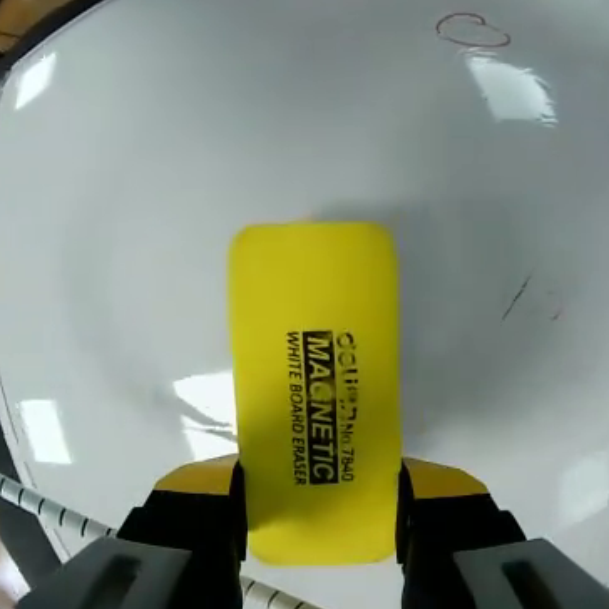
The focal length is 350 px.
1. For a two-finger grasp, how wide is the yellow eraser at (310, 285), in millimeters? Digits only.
43
